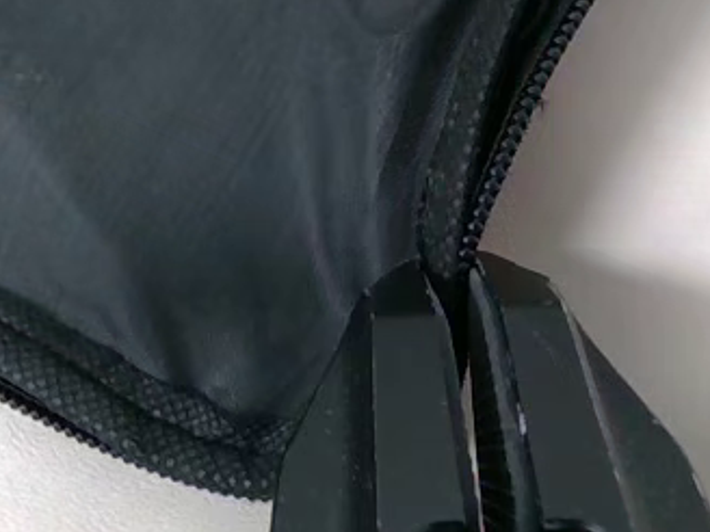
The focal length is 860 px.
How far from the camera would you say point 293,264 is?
105 millimetres

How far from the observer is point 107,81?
0.115m

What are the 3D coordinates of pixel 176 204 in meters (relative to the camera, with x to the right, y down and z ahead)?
(-0.023, -0.008, 0.108)

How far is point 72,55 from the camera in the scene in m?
0.117

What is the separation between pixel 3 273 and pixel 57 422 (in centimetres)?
2.1

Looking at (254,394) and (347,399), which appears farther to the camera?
(254,394)

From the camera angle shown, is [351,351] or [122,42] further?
[122,42]

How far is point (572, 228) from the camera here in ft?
0.353

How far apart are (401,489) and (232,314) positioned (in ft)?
0.155

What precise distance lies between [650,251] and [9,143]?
0.086m

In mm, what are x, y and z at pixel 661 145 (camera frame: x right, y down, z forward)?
(38, -15, 104)

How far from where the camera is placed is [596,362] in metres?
0.074

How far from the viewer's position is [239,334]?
106 millimetres

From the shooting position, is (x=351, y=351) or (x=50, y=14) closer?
(x=351, y=351)

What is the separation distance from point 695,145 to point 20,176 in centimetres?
8.8

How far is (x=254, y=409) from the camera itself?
104 mm

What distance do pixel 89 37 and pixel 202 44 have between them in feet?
0.057

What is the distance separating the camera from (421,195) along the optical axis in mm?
94

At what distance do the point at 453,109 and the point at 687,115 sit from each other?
0.033 m

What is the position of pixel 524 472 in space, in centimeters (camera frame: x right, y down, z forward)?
(1.3, 1.6, 6.6)

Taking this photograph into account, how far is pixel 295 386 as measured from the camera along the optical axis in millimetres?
104
